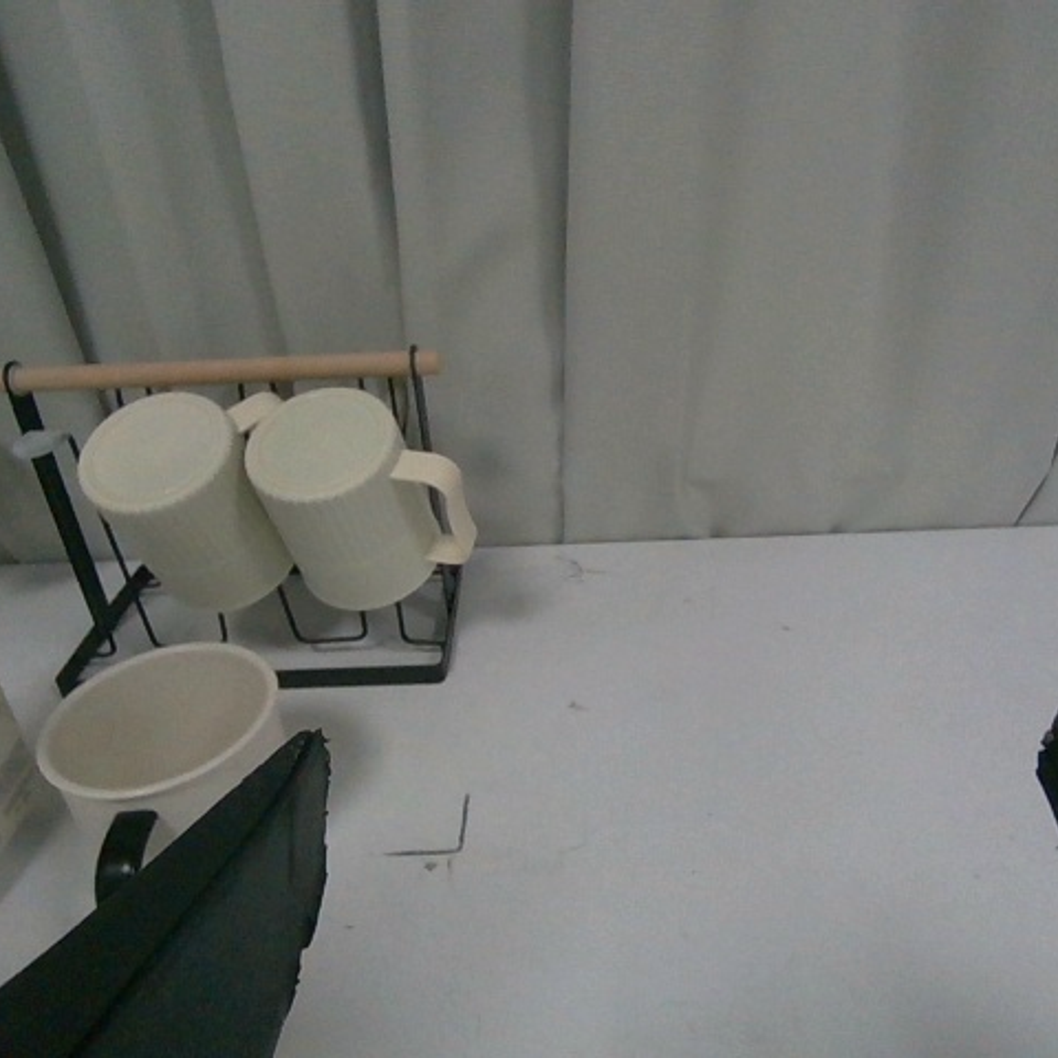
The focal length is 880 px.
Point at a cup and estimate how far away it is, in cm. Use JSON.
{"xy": [340, 483], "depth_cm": 40.9}
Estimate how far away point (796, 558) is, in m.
0.622
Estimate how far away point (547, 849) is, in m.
0.409
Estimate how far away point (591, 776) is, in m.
0.448
